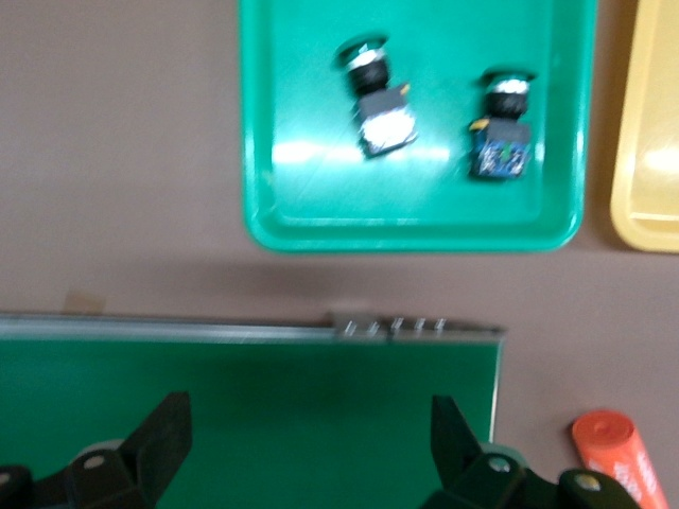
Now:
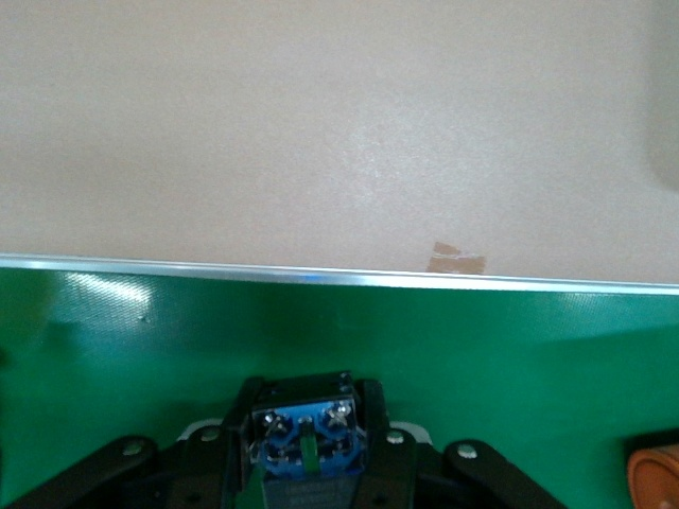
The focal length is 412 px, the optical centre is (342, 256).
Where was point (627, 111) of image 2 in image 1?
[197, 197]
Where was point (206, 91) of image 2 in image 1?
out of view
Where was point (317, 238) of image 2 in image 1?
out of view
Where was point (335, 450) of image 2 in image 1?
out of view
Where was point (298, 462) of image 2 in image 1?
out of view
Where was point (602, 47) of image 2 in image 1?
[175, 152]
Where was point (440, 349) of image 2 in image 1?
out of view
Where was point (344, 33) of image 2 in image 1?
out of view
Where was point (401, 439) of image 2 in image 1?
on the gripper
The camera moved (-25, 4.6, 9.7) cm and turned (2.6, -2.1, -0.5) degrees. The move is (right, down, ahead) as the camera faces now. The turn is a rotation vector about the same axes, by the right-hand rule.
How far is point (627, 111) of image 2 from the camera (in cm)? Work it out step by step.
In image 1: (197, 197)
Lens distortion: small
With the camera's turn undone = (197, 197) rotated by (-2.6, 2.1, 0.5) degrees = (215, 215)
Disparity in x = 215 - 627 = -412 px
Pixels from centre = 215 - 342 = -127 px
Depth = (focal length × move right - pixels from centre × move ahead) / disparity = (412 × (-25) - (-127) × 9.7) / (-412) = (-10300 - (-1231.9)) / (-412) = -9068.1 / (-412) = 22.0 cm
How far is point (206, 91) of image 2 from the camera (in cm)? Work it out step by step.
In image 1: out of view, so can't triangulate
Estimated depth ≈ 21.1 cm
